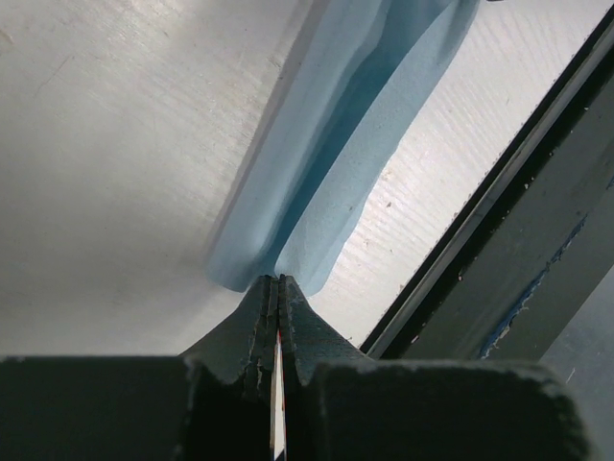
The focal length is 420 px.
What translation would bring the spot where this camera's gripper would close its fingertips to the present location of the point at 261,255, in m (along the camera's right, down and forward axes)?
(-0.008, -0.010, 0.017)

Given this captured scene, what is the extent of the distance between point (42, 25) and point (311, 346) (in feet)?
0.36

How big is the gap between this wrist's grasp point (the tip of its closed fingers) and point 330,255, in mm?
41

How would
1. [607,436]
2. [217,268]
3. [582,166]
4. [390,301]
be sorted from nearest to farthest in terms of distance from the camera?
[217,268], [390,301], [582,166], [607,436]

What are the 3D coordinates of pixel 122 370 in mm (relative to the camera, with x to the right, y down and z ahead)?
(-15, 11, 32)

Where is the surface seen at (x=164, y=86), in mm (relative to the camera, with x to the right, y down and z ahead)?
(-45, -45, 129)

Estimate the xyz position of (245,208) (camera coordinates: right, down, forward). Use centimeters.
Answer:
(-2.3, -0.8, 15.6)

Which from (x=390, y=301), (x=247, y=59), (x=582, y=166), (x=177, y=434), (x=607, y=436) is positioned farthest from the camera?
(x=607, y=436)

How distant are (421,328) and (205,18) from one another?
0.629 feet

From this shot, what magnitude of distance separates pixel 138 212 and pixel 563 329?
1.014 ft

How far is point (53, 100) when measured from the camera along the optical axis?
116 mm

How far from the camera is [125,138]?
0.422ft

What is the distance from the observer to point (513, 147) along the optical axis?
0.713 ft

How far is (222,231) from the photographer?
0.510 feet

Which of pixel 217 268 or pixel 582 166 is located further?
pixel 582 166

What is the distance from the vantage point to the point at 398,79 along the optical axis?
165 mm

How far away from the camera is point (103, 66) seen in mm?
119

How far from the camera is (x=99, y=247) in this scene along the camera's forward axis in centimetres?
13.6

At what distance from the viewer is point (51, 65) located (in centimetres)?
11.3

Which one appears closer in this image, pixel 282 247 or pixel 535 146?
pixel 282 247

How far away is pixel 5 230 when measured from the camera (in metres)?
0.12

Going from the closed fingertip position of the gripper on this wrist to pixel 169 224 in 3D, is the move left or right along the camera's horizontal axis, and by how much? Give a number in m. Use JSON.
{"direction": "left", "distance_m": 0.038}

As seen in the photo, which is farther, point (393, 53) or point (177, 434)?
point (393, 53)

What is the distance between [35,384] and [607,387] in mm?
487

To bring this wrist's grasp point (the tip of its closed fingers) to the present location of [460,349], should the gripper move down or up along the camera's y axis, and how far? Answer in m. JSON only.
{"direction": "down", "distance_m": 0.053}

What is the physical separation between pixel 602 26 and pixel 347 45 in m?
0.15

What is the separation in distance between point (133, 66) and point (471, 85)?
141 millimetres
